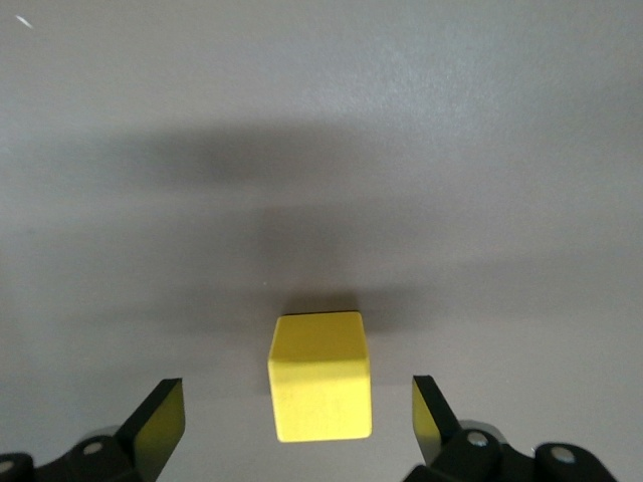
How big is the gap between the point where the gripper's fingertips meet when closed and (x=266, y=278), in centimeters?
7.8

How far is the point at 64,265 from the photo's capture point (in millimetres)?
225

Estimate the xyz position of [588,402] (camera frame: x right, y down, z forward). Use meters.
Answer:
(0.171, 0.103, 0.249)

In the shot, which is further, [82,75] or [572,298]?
[572,298]

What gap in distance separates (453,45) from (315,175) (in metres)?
0.094

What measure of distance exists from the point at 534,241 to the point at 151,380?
24.8 cm

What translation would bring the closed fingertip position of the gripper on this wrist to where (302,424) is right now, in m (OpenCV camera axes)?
(0.000, 0.032, 0.032)

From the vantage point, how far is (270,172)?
21.0cm

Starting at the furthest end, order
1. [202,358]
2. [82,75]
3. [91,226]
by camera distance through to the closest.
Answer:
[202,358]
[91,226]
[82,75]

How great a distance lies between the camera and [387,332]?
0.236 m

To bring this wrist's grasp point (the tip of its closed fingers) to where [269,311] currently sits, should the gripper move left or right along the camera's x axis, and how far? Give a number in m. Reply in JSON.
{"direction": "left", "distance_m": 0.022}

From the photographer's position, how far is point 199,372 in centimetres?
24.4

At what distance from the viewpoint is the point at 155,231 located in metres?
0.220

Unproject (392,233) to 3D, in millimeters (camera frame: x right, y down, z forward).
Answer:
(38, -5, 219)

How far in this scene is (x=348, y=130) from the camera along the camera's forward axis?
0.204 meters

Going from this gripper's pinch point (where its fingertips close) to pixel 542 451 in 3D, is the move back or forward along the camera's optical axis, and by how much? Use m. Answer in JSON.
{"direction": "back", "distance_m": 0.066}

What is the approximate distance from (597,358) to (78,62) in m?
0.340

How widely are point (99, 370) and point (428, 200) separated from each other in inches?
8.94

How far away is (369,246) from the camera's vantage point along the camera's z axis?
0.726ft

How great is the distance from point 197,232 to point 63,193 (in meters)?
0.076

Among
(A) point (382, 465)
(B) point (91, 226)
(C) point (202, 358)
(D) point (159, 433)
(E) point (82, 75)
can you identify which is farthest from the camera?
(A) point (382, 465)

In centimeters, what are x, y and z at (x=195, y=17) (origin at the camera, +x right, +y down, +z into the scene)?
(-6.3, -11.1, 19.0)

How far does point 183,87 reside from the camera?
0.652ft

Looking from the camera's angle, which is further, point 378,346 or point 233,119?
point 378,346

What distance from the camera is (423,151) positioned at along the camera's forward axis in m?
0.207

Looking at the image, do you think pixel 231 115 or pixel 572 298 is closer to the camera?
pixel 231 115

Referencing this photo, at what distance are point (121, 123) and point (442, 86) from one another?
169 millimetres
